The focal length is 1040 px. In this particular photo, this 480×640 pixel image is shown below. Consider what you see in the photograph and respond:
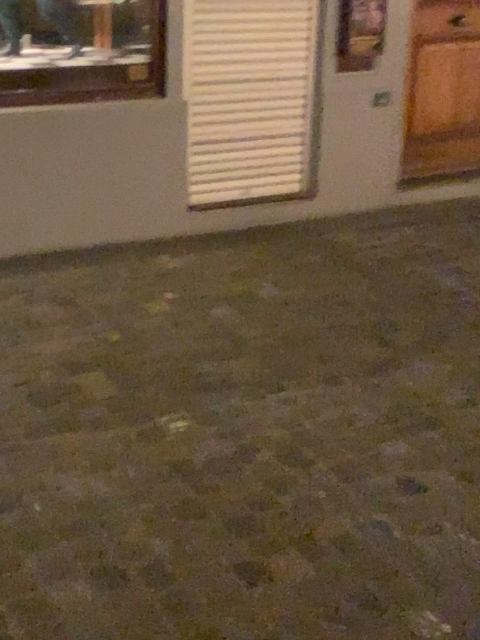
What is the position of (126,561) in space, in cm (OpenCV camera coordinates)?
(-27, 57, 253)

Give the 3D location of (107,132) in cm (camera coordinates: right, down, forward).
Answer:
(-60, -84, 459)

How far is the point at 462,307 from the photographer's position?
4.29m

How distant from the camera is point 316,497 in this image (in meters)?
2.86

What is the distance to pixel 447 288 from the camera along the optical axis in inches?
177

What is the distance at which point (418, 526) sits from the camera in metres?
2.77

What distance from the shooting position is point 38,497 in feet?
9.00

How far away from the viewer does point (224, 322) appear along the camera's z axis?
3968 millimetres

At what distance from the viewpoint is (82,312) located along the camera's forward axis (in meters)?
3.95

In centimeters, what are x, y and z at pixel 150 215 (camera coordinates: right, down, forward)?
(-42, -49, 483)

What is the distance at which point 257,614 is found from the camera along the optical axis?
2397 mm

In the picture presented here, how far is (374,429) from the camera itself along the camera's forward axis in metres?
3.25
